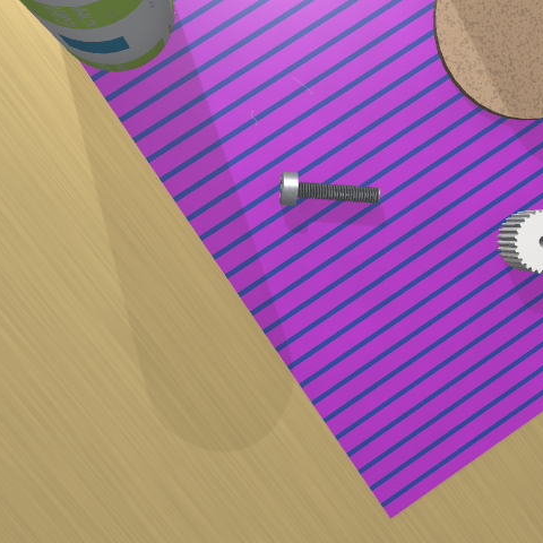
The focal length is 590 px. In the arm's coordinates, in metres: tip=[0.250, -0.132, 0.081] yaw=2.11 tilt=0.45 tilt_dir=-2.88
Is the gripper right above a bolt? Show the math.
Bolt: pixel (322, 191)
Where the gripper would land: (245, 302)
Error right in the picture ≈ 0.037 m
Error up in the picture ≈ 0.051 m
Picture right, in the arm's axes = (cos(yaw), sin(yaw)) = (cos(2.11), sin(2.11)) = (-0.513, 0.858)
Picture up, in the arm's axes = (-sin(yaw), cos(yaw)) = (-0.858, -0.513)
Move = error right · picture right + error up · picture up = 0.037 · (-0.513, 0.858) + 0.051 · (-0.858, -0.513) = (-0.063, 0.006) m
New position = tip + move = (0.250, -0.132) + (-0.063, 0.006) = (0.187, -0.126) m
Length of the move = √((-0.063)² + 0.006²) = 0.063 m
Lined up (within 0.02 m)? 0.063 ≥ 0.02, so no
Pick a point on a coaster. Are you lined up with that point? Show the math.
Coaster: pixel (526, 51)
Where the gripper would land: (245, 302)
Error right in the picture ≈ 0.136 m
Error up in the picture ≈ 0.118 m
Picture right, in the arm's axes = (cos(yaw), sin(yaw)) = (cos(2.11), sin(2.11)) = (-0.513, 0.858)
Picture up, in the arm's axes = (-sin(yaw), cos(yaw)) = (-0.858, -0.513)
Move = error right · picture right + error up · picture up = 0.136 · (-0.513, 0.858) + 0.118 · (-0.858, -0.513) = (-0.171, 0.056) m
New position = tip + move = (0.250, -0.132) + (-0.171, 0.056) = (0.079, -0.076) m
Length of the move = √((-0.171)² + 0.056²) = 0.180 m
Lined up (within 0.02 m)? 0.180 ≥ 0.02, so no
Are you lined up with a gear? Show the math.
Gear: pixel (535, 241)
Where the gripper would land: (245, 302)
Error right in the picture ≈ 0.134 m
Error up in the picture ≈ 0.028 m
Picture right, in the arm's axes = (cos(yaw), sin(yaw)) = (cos(2.11), sin(2.11)) = (-0.513, 0.858)
Picture up, in the arm's axes = (-sin(yaw), cos(yaw)) = (-0.858, -0.513)
Move = error right · picture right + error up · picture up = 0.134 · (-0.513, 0.858) + 0.028 · (-0.858, -0.513) = (-0.093, 0.101) m
New position = tip + move = (0.250, -0.132) + (-0.093, 0.101) = (0.157, -0.031) m
Length of the move = √((-0.093)² + 0.101²) = 0.137 m
Lined up (within 0.02 m)? 0.137 ≥ 0.02, so no
